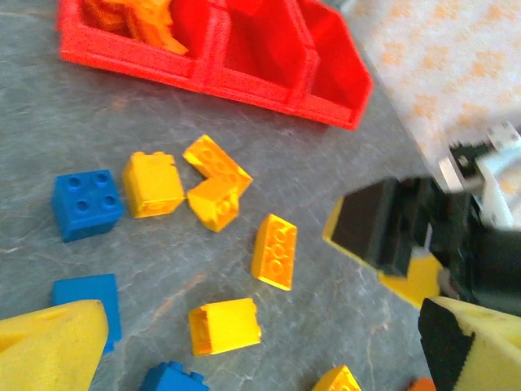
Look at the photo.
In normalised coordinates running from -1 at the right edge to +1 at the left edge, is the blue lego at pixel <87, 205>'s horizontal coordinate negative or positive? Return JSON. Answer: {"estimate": "positive"}
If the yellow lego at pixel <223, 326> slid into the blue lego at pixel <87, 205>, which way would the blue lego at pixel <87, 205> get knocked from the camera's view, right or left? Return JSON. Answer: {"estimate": "left"}
